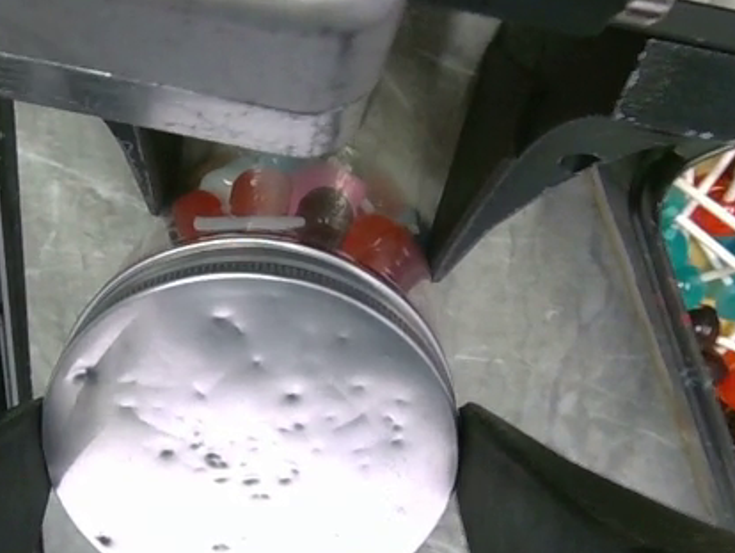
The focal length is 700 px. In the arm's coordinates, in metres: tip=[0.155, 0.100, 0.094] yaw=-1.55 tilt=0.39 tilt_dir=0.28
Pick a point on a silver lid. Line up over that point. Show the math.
Silver lid: pixel (251, 438)
Where the gripper would land: (249, 418)
Gap right in the image ≈ 0.002 m
Gap up in the image ≈ 0.005 m, after correcting for the viewing angle (in raw pixels, the point is below the landing spot)
Image right, in the arm's axes = (cos(yaw), sin(yaw)) = (cos(-1.55), sin(-1.55)) = (0.021, -1.000)
Image up, in the arm's axes = (-sin(yaw), cos(yaw)) = (1.000, 0.021)
Move = gap right * image right + gap up * image up = 0.002 * (0.021, -1.000) + 0.005 * (1.000, 0.021) = (0.005, -0.002) m
Target = tip + move = (0.155, 0.100) + (0.005, -0.002) = (0.160, 0.098) m
Length of the move = sqrt(0.005^2 + (-0.002)^2) = 0.005 m
Lined up already (within 0.02 m)? 0.005 < 0.02, so yes
